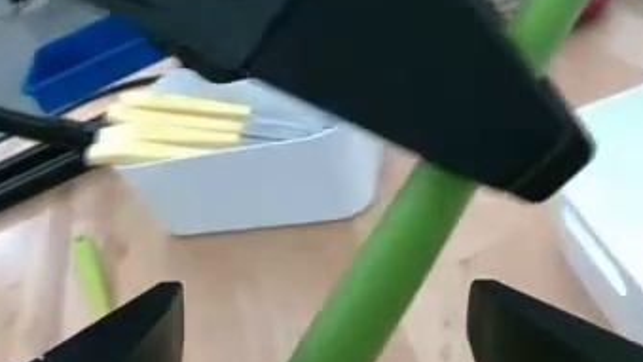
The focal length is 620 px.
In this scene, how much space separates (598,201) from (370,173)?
0.494ft

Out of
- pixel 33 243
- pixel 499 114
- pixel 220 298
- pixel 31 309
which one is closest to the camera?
pixel 499 114

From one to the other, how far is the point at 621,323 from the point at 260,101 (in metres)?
0.32

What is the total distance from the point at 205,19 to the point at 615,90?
0.43m

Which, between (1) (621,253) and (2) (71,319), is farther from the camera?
(2) (71,319)

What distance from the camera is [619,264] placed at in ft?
0.87

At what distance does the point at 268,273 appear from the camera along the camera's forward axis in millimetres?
433

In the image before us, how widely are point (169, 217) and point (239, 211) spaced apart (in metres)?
0.06

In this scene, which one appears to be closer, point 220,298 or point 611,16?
point 220,298

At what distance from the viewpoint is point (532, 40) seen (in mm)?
84

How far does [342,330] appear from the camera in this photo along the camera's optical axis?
0.290ft

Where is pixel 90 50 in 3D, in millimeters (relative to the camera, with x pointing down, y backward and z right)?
(-487, -2234, -865)

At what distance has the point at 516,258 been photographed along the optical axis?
0.38 metres

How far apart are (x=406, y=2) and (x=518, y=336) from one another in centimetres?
4.9

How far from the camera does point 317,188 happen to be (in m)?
0.43

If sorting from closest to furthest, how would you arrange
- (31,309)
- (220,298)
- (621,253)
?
(621,253)
(220,298)
(31,309)

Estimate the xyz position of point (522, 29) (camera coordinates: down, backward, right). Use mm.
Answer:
(-20, -84, 26)

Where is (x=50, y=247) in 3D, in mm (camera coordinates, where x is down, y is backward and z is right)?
(62, -548, -253)

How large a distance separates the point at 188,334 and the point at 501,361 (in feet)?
1.14

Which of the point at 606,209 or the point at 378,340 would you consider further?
the point at 606,209

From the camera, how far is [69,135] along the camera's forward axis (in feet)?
1.98

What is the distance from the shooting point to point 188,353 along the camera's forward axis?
399 mm

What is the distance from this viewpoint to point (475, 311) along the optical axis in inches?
4.16
